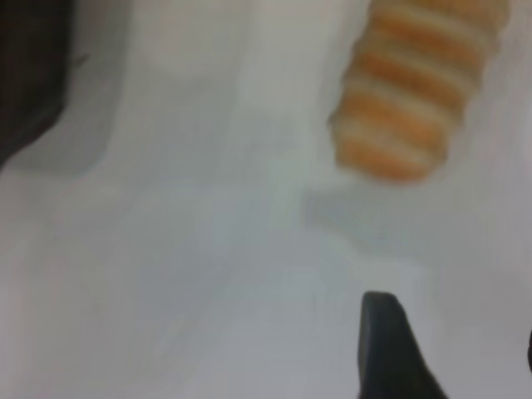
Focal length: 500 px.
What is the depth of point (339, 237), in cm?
28.7
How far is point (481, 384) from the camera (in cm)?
29.0
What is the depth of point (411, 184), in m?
0.275
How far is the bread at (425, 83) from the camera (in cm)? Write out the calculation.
Real size ≈ 5.5 cm
Edge pixels: (353, 57), (468, 99)
Apparent size = √((468 - 353)² + (99 - 57)²) = 122 px
Depth = focal length × real size / apparent size = 500 × 5.5 / 122 = 22.5 cm
